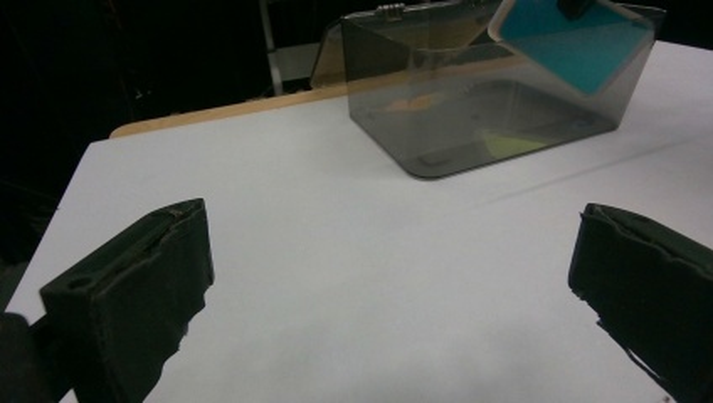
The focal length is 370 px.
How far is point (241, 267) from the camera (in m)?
0.220
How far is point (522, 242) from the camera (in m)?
0.224
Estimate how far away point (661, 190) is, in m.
0.259
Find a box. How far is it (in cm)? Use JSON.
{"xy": [471, 118], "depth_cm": 26.3}
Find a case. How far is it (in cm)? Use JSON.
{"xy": [560, 41], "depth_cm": 25.4}
